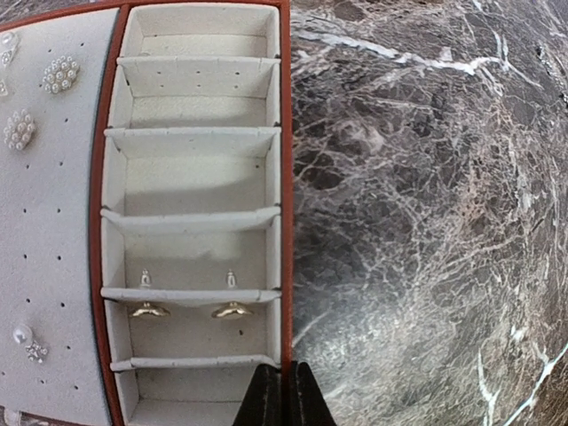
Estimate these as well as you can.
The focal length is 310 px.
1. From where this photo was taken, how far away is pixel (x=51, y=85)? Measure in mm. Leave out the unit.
73
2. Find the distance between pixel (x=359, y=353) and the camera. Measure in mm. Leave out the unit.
115
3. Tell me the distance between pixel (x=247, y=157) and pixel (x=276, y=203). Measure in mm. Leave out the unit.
23
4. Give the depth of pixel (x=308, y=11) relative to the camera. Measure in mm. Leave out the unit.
118
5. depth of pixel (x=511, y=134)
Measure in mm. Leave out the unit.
138
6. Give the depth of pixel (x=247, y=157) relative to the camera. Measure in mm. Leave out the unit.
99
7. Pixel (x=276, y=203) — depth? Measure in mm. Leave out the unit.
85
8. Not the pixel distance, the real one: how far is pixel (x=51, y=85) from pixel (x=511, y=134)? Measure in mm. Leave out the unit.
220
